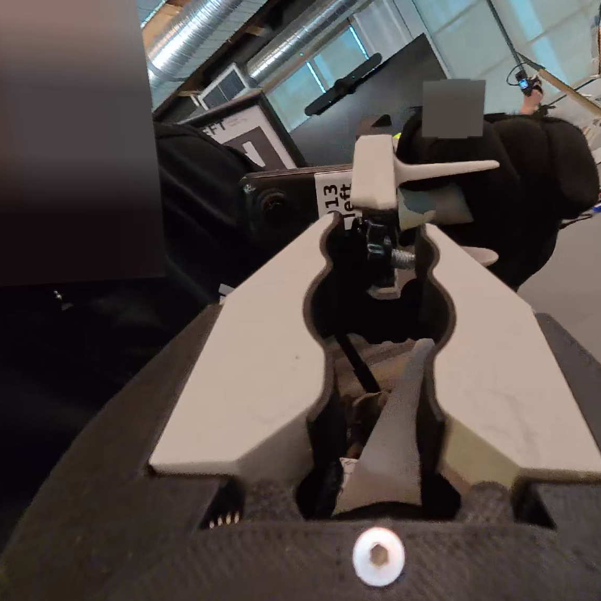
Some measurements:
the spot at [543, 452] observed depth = 6.1 cm.
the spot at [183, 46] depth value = 367.1 cm.
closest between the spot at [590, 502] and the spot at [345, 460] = The spot at [590, 502].
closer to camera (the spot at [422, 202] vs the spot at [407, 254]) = The spot at [407, 254].
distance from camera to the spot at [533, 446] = 6.2 cm.
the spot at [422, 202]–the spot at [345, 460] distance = 30.8 cm.
